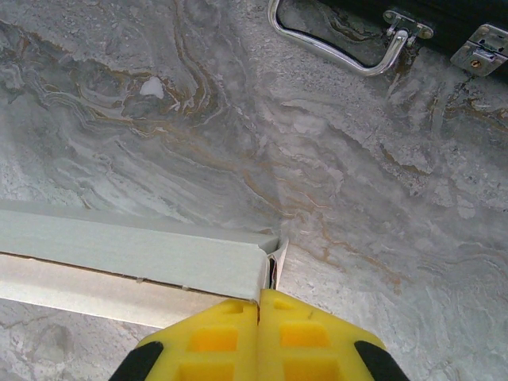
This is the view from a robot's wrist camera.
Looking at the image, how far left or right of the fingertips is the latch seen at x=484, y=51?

Close to 5.6 in right.

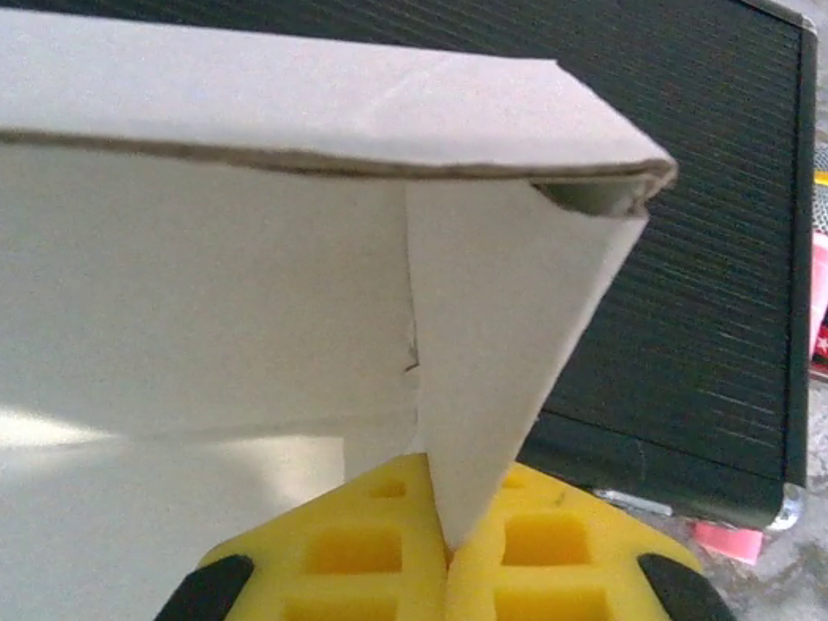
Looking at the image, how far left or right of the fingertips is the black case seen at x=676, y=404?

Close to 2.8 in right.

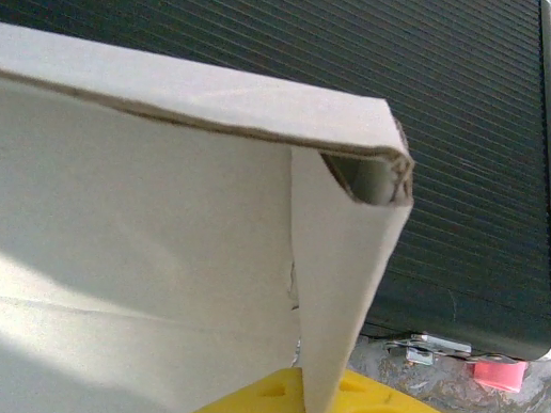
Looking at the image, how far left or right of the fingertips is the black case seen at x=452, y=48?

Close to 2.6 in right.

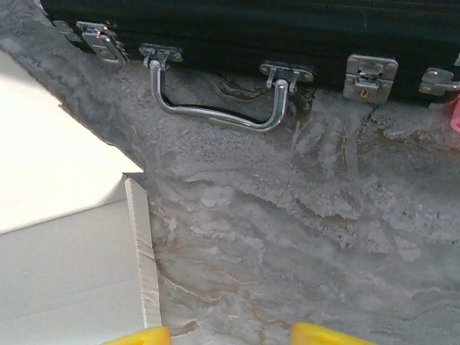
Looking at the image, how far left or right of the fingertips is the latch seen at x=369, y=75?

Close to 3.2 in right.

